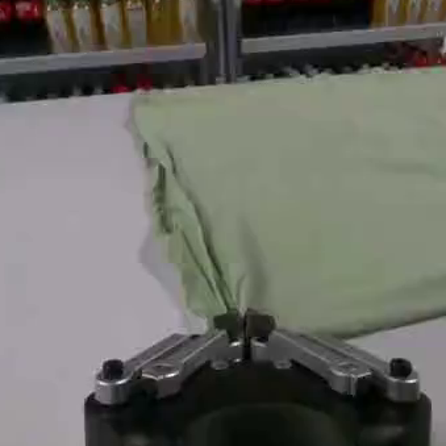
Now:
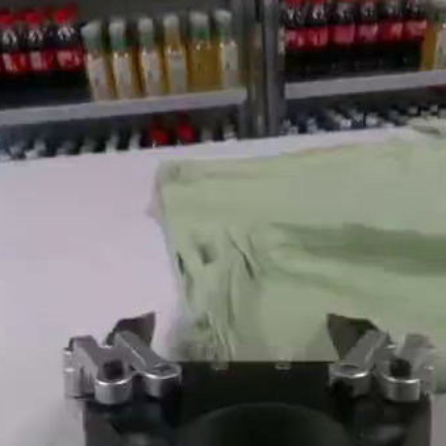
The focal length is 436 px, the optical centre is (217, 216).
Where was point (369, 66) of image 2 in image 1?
[323, 22]
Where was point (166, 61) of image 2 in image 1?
[126, 13]
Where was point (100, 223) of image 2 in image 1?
[63, 155]
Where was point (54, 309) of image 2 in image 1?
[27, 216]
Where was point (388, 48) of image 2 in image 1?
[341, 4]
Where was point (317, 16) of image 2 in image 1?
out of view
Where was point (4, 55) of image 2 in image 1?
out of view
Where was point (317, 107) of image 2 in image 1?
[274, 63]
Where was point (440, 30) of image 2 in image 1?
out of view
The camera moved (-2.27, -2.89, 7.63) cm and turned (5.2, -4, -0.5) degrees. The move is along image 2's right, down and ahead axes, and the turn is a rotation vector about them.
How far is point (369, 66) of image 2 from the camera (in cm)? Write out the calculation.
Same point in image 1: (323, 22)
Lens distortion: small
With the camera's turn undone = (323, 22) rotated by (-5.2, 4, 0.5) degrees = (353, 66)
Shift in x = 353 - 369 = -16 px
Pixels from centre = 353 - 217 = 136 px
Depth = (focal length * move right - pixels from centre * move ahead) / shift = (436 * (-2.27) - 136 * 7.63) / (-16) = (-989.72 - 1037.68) / (-16) = -2027.4 / (-16) = 126.7 cm
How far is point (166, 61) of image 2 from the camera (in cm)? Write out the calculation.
Same point in image 1: (126, 13)
Lens distortion: small
With the camera's turn undone = (126, 13) rotated by (-5.2, 4, 0.5) degrees = (162, 61)
Shift in x = 162 - 166 = -4 px, too small to triangulate
Depth by eye ≈ 120.0 cm
